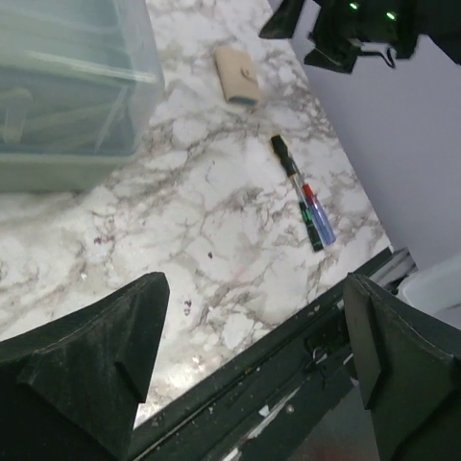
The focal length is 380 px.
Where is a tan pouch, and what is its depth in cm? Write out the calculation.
Pixel: (235, 66)
Edges: (230, 47), (245, 105)
Span in pixels = sqrt((245 - 230)**2 + (105 - 47)**2) = 60 px
True span ~ 11.6 cm
Distance = focal length * true span / span in pixels = 380 * 11.6 / 60 = 73.5 cm
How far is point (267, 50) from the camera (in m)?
0.799
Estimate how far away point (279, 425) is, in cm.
51.4
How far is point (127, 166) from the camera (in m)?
0.503
